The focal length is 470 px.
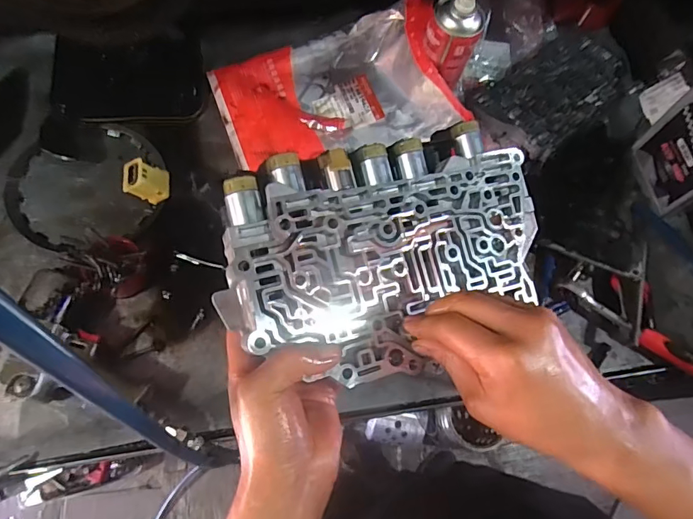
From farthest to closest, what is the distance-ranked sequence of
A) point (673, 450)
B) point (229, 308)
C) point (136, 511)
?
point (136, 511) → point (229, 308) → point (673, 450)

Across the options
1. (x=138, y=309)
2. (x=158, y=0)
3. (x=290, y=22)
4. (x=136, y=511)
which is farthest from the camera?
(x=136, y=511)

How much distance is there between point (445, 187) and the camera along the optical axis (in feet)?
1.229

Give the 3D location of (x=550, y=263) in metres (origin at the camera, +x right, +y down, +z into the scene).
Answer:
(0.270, 0.005, 0.618)

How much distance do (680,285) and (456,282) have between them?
0.436 meters

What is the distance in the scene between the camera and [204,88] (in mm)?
697

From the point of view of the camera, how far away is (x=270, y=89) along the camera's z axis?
70.3 centimetres

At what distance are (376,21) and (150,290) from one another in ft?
1.641

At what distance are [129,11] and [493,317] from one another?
0.448 meters

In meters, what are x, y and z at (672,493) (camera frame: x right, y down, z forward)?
(0.183, 0.131, 0.262)

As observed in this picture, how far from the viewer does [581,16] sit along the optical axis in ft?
2.417

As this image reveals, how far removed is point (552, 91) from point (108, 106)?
0.638 m

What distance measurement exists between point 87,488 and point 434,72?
1.280 metres

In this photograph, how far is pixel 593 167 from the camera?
0.654 m

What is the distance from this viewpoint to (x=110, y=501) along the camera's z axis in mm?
1229

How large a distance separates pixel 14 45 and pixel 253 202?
669 millimetres

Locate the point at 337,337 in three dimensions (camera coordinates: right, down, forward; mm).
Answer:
(-6, 54, 327)

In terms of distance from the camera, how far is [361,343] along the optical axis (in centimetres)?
33.5

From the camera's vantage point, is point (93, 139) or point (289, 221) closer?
point (289, 221)

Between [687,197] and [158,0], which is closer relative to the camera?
[158,0]

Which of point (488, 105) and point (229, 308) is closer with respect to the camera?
point (229, 308)

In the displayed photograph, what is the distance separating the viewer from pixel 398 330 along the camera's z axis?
34.7 centimetres

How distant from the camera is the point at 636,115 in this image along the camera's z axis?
708 millimetres
